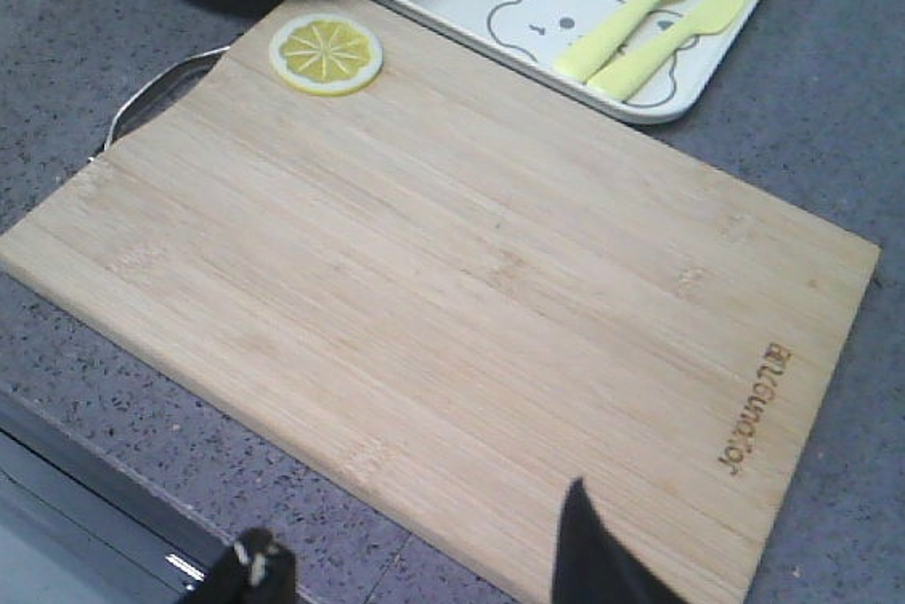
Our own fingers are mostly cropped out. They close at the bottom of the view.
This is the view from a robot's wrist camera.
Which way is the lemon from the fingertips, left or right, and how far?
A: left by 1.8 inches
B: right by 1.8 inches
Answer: A
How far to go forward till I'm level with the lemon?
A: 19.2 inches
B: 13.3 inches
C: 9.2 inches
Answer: B
